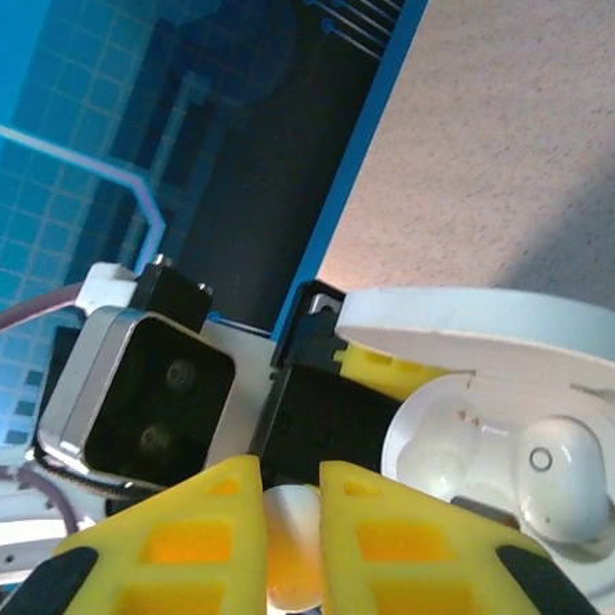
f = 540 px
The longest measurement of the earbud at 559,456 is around 2 cm.
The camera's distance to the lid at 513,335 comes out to 8 cm.
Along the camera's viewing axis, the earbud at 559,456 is 9 cm out.
